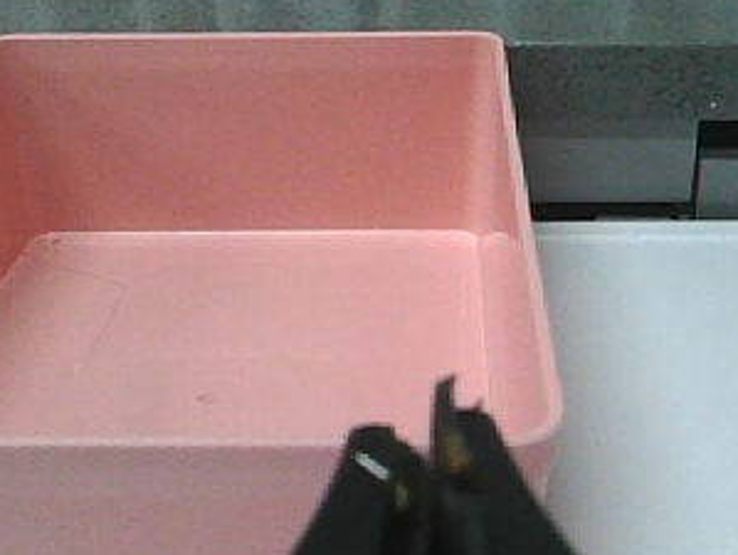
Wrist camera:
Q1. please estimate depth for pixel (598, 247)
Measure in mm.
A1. about 580 millimeters

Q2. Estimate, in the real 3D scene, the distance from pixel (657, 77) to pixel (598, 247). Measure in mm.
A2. about 86 millimeters

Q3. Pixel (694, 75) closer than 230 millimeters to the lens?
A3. no

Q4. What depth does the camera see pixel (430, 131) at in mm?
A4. about 566 millimeters

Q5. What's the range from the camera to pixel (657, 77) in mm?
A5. about 567 millimeters

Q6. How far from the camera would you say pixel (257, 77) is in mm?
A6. about 557 millimeters

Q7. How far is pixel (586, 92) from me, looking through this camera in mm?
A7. about 573 millimeters

